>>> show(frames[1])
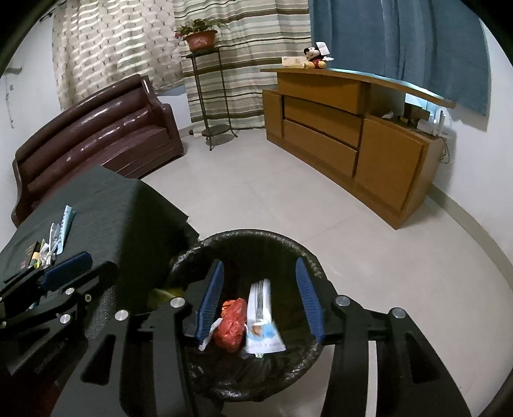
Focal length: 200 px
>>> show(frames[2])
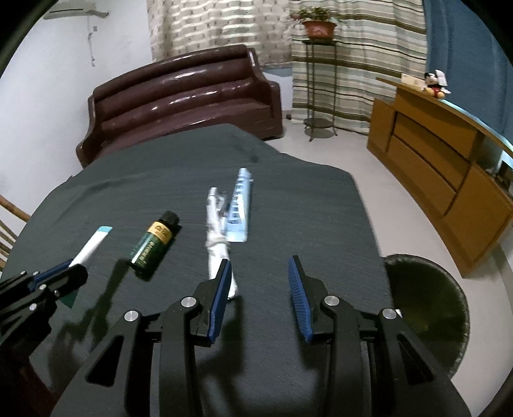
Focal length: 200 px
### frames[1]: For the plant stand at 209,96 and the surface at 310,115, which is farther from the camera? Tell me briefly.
The plant stand at 209,96 lies farther out.

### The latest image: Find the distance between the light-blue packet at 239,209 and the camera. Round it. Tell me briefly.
About 20 cm from the camera.

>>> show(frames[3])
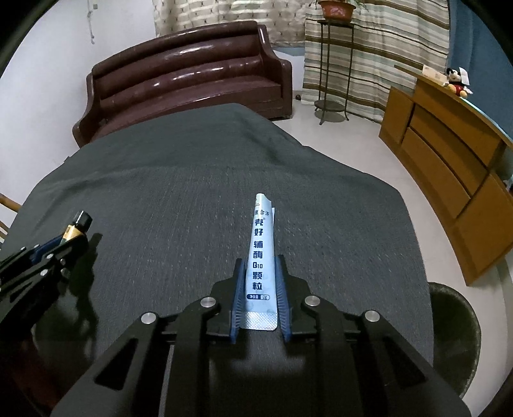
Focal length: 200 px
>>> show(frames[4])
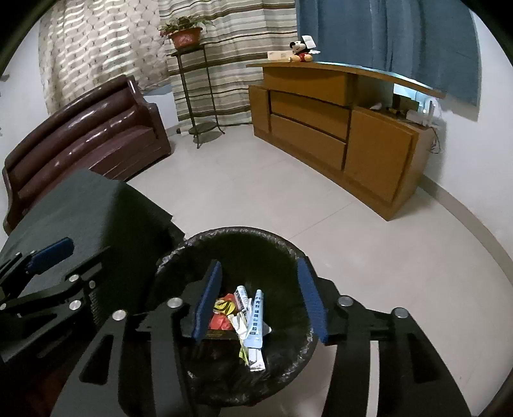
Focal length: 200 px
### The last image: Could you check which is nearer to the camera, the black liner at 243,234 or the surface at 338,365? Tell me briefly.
The surface at 338,365, I think.

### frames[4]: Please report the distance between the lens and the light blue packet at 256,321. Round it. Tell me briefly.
Somewhere near 25 cm.

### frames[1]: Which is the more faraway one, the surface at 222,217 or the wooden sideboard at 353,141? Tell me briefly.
Looks like the surface at 222,217.

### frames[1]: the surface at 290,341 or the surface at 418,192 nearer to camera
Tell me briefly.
It looks like the surface at 290,341 is nearer.

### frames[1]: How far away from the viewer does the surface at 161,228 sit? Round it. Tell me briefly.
That's 29 cm.

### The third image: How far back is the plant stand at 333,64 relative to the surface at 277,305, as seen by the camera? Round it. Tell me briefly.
About 121 cm further away.

